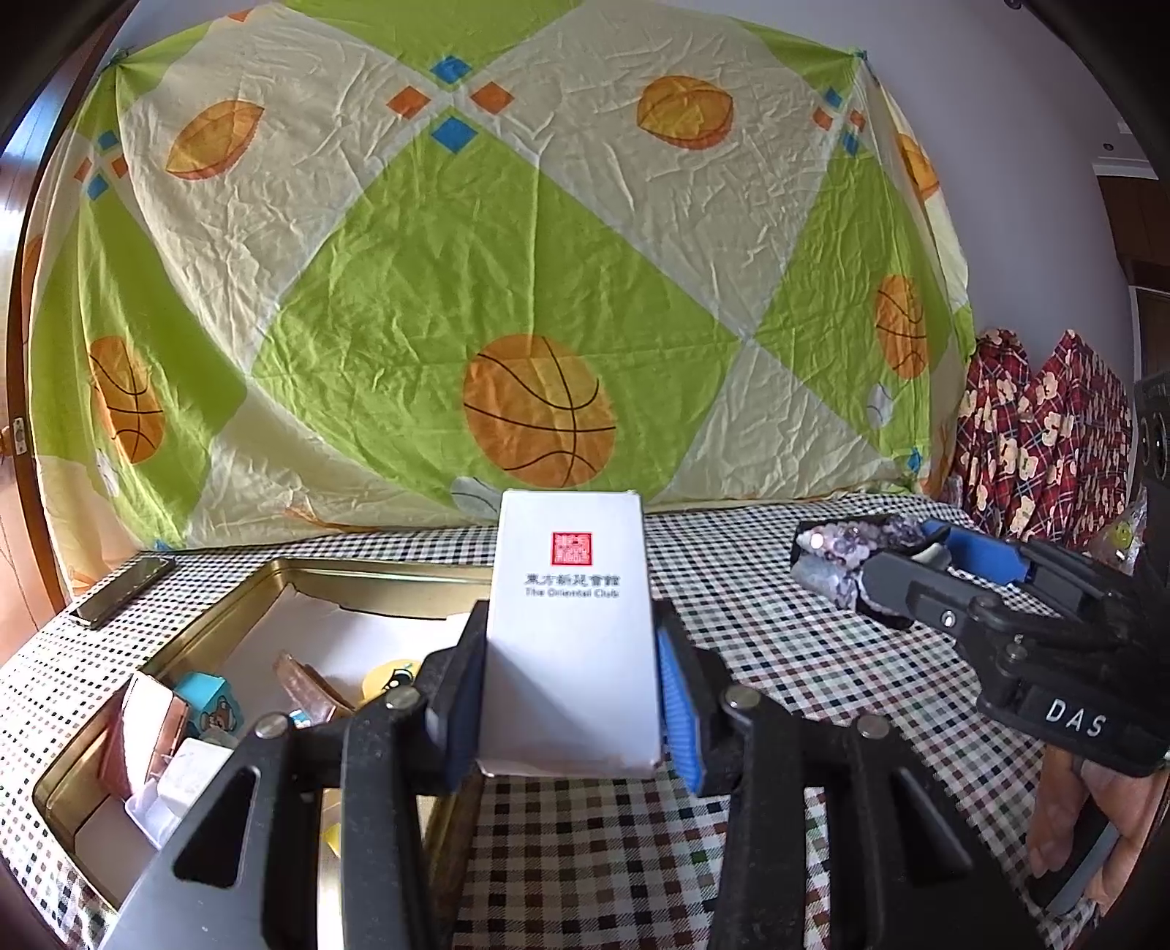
estimated width of the tall white cardboard box: 40 mm
the tall white cardboard box/the open gold metal tin farther from lens: the open gold metal tin
